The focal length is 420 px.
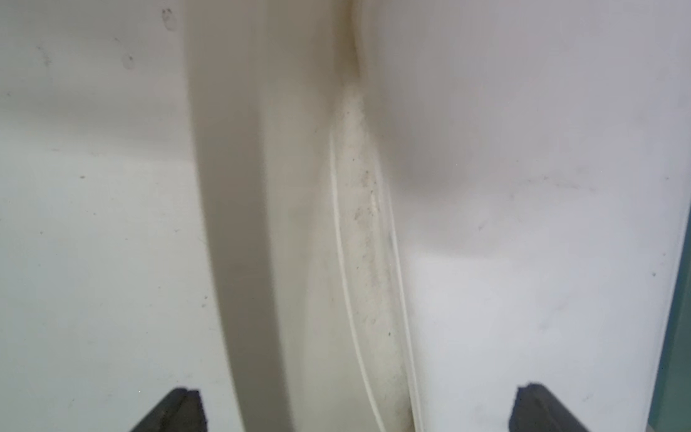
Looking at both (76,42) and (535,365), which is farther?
(535,365)

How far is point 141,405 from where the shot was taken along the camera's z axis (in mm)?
187

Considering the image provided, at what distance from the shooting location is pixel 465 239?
0.119 meters

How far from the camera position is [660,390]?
16.4 cm

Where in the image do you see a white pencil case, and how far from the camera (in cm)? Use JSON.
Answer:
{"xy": [549, 155], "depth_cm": 11.0}

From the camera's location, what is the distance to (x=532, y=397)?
9.3cm

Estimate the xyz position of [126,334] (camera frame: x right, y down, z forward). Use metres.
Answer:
(-0.082, 0.041, 0.168)

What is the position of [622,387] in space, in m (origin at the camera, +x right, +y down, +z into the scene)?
(0.100, 0.057, 0.153)

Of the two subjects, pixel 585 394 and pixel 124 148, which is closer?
pixel 124 148

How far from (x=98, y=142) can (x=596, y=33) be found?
143 millimetres

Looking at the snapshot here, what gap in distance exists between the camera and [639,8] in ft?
0.310

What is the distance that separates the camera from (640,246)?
12.6 cm

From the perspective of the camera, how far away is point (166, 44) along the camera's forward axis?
11.8 cm

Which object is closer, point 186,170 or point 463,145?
point 463,145

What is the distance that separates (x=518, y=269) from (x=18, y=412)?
7.89 inches

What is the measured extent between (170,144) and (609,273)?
142 millimetres

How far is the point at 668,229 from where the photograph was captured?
12.4 centimetres

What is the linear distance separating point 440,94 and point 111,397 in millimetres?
174
